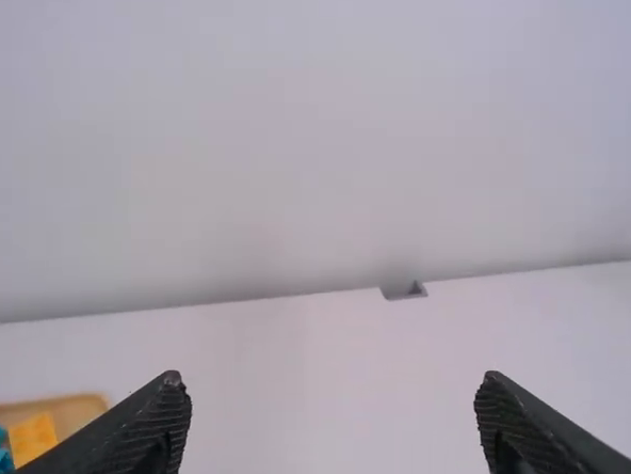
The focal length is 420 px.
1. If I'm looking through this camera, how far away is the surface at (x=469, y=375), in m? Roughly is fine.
Roughly 0.46 meters.
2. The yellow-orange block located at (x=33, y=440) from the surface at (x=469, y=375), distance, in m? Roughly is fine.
Roughly 0.43 meters.
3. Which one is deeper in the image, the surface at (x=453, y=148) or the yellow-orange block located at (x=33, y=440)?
The surface at (x=453, y=148).
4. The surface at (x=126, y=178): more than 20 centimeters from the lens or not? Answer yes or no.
Yes.
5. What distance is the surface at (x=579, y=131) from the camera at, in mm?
Roughly 546 millimeters.
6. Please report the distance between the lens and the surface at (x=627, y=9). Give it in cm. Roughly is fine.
Roughly 47 centimeters.
